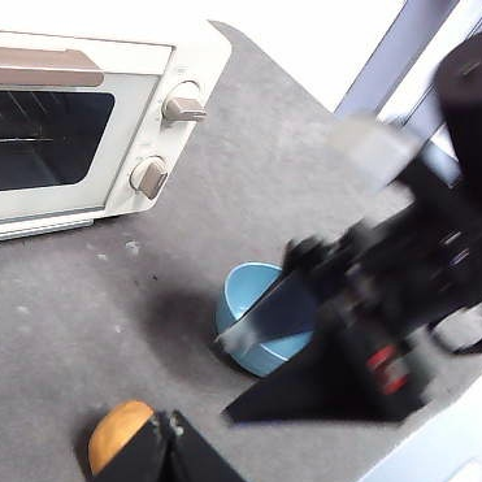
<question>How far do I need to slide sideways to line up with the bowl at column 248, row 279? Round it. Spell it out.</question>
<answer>Right: eight centimetres.</answer>
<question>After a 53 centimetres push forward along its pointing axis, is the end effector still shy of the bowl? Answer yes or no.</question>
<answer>No.</answer>
